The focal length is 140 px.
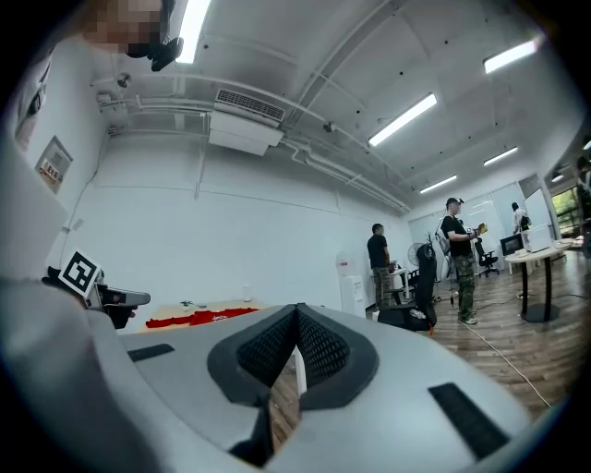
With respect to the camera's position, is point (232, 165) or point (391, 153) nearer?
point (232, 165)

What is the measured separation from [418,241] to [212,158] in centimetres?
642.0

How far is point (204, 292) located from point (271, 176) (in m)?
1.978

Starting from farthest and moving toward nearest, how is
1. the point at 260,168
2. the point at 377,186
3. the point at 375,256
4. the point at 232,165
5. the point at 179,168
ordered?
1. the point at 377,186
2. the point at 375,256
3. the point at 260,168
4. the point at 232,165
5. the point at 179,168

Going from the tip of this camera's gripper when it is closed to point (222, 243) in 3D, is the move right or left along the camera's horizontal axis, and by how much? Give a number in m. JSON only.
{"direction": "left", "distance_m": 0.911}

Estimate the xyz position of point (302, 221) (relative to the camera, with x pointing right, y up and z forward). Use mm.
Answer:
(101, 255, 2344)

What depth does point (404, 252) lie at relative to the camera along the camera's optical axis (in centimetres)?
422.0

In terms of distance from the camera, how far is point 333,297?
2265 millimetres

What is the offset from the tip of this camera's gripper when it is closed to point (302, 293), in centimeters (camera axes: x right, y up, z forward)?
(9.6, -79.4, 188.5)

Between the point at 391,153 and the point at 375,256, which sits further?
the point at 391,153

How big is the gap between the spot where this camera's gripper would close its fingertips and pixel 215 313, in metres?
1.119

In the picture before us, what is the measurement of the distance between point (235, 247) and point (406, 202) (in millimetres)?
6012

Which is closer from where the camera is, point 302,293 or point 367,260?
point 302,293

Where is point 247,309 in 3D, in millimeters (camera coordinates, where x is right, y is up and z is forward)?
(-395, -581, 1012)

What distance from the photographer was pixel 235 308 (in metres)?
1.110

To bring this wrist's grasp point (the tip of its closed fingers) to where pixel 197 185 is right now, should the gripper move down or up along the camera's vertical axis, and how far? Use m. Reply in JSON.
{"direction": "up", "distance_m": 0.730}

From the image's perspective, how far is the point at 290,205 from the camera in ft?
7.532

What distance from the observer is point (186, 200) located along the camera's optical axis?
1485 mm

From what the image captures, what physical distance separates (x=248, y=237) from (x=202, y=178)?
1.068 metres

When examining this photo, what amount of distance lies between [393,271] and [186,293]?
11.958ft

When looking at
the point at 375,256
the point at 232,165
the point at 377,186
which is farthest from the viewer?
the point at 377,186

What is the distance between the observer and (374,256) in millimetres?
2528

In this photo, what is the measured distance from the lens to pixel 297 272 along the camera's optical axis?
2049 mm

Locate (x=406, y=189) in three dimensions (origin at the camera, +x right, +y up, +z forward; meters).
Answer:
(4.220, 1.782, 4.397)

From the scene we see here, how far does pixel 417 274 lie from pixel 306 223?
334.8cm

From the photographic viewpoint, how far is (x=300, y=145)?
194.6 cm

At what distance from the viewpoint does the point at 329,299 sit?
2.202 meters
